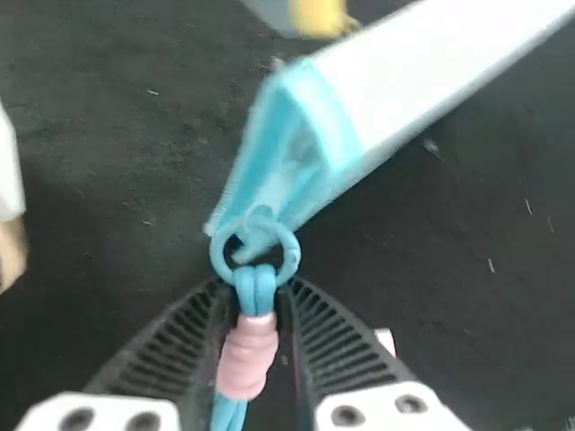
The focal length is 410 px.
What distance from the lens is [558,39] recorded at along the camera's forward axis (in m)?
0.322

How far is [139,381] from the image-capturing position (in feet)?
0.260

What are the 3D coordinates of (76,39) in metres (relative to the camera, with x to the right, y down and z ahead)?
(-0.103, -0.085, 0.205)

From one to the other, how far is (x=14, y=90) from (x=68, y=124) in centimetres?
2.9

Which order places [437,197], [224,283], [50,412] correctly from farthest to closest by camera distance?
1. [437,197]
2. [224,283]
3. [50,412]

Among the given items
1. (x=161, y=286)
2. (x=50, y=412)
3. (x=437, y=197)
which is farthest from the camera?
(x=437, y=197)

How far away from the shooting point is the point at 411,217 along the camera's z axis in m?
0.233

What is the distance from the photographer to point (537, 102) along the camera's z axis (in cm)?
29.2

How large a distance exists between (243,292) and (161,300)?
76 mm

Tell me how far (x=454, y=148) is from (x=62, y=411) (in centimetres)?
24.7

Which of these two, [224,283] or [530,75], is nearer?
[224,283]

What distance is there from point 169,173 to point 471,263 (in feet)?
0.575

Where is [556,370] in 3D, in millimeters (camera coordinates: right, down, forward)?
(156, 92, 232)

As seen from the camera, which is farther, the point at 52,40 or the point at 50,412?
the point at 52,40

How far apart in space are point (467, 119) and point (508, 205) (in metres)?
0.060

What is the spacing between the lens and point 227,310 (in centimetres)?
11.8

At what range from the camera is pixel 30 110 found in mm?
190

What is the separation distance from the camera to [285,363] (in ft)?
0.617

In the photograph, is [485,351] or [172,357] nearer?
[172,357]

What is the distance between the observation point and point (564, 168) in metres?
0.281

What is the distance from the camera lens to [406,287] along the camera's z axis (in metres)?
0.218

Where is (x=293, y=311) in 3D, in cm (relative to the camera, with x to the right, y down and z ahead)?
(0.3, 2.6, 10.5)

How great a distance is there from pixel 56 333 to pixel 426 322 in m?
0.175
